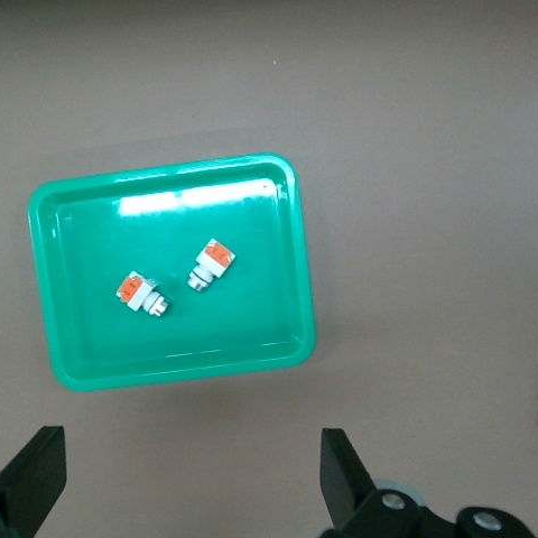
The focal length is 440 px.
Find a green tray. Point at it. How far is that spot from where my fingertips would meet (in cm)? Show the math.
Where the fingertips would meet: pixel (194, 438), depth ≈ 16.4 cm
Green tray: pixel (104, 226), depth ≈ 55.8 cm
Ahead = object depth − fingertip depth = 55.8 − 16.4 = 39.4 cm
Right of the fingertips ≈ -14.0 cm
Down from the fingertips ≈ -12.3 cm
Distance = √(ahead² + right² + down²) = √(39.4² + (-14.0)² + (-12.3)²) = 43.6 cm
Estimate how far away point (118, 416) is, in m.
0.574
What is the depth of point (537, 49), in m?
0.535
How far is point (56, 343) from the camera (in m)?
0.538
